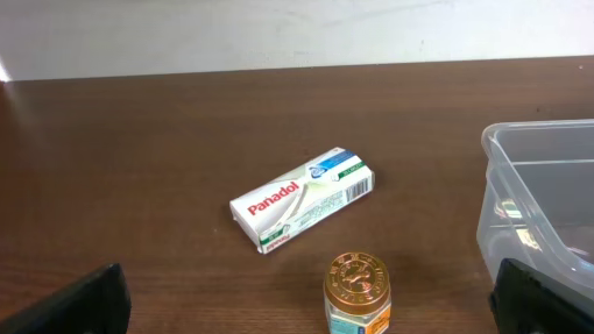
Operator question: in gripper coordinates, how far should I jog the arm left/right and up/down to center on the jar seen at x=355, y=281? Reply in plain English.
Move 25 mm right and 97 mm down.
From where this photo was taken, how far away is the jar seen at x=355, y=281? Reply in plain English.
It's about 224 mm away.
